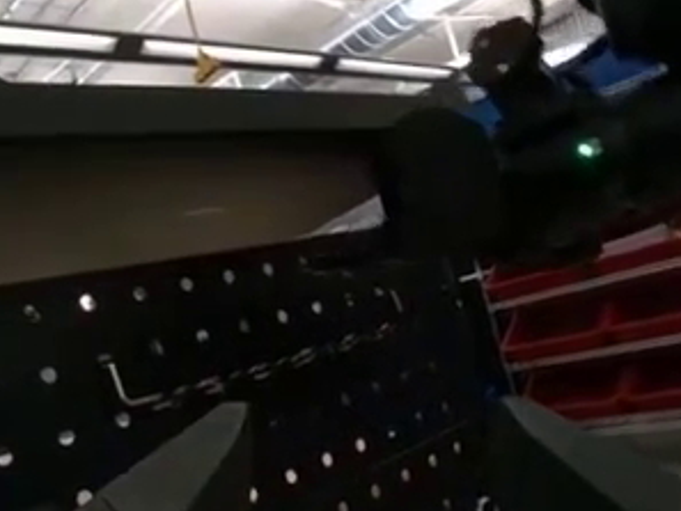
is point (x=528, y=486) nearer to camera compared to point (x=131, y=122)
yes
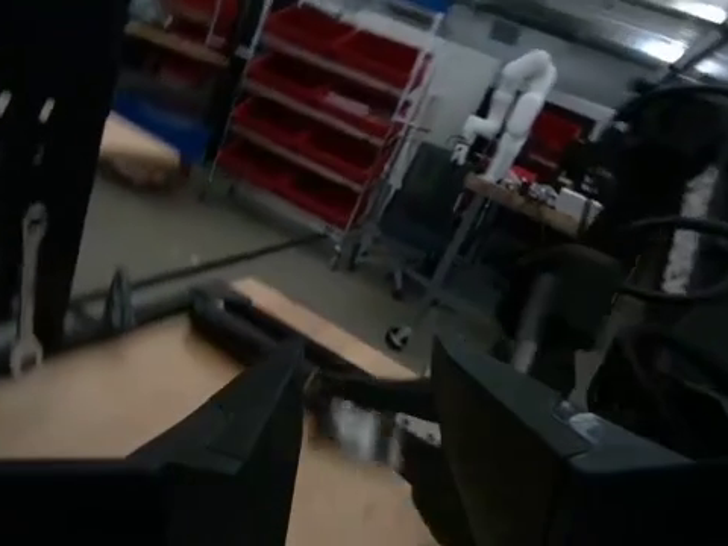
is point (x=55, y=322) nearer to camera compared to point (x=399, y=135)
yes
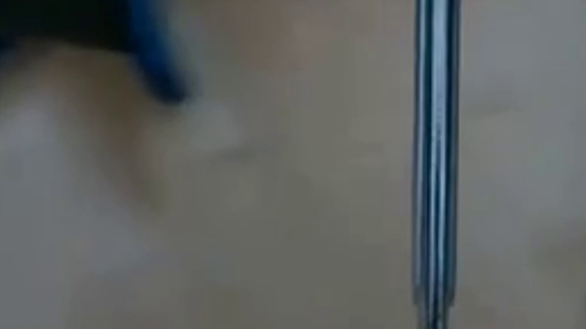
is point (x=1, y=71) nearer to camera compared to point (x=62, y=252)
no
